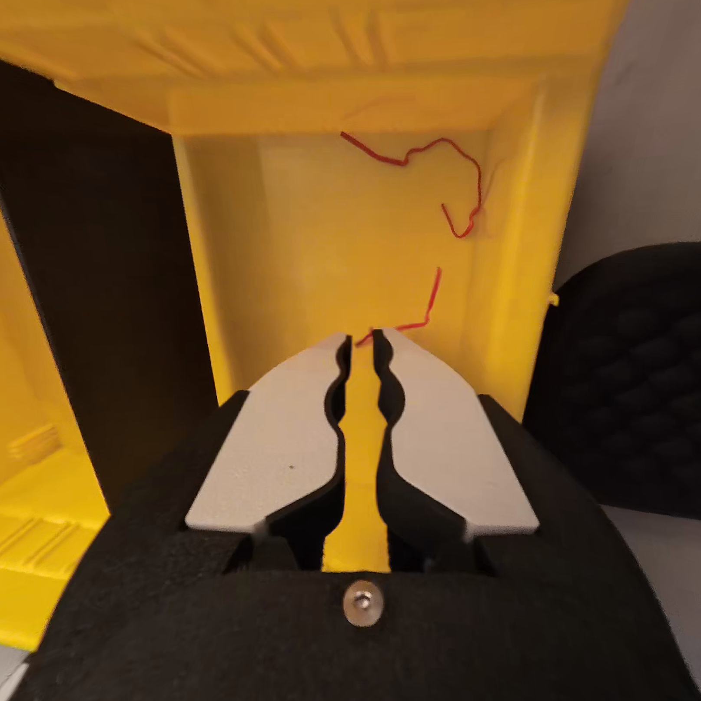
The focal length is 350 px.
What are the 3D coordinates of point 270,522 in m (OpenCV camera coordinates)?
(-0.014, 0.031, 0.064)

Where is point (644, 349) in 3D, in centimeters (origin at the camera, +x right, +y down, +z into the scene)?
(11.9, -0.1, 13.5)

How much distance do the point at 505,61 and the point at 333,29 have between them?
0.04m

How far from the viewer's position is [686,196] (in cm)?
12.8

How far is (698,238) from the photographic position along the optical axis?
0.432ft

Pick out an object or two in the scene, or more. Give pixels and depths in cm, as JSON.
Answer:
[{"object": "yellow box", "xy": [312, 234], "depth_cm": 16.1}, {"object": "black panel", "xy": [86, 256], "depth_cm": 11.8}]

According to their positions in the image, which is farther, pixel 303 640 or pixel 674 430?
pixel 674 430

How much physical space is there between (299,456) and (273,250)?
0.386ft

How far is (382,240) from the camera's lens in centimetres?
15.5

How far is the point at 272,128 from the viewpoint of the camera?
14.0cm

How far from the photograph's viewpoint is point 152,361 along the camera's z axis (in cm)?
15.0

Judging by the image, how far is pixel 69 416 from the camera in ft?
0.79

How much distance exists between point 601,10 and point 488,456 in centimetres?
9.1

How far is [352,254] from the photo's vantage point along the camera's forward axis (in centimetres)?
16.0

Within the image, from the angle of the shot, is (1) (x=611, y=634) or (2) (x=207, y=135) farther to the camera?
(2) (x=207, y=135)

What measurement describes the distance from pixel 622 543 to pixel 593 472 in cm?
12.5

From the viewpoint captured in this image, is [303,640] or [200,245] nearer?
[303,640]

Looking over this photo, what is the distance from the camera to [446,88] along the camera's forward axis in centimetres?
10.0
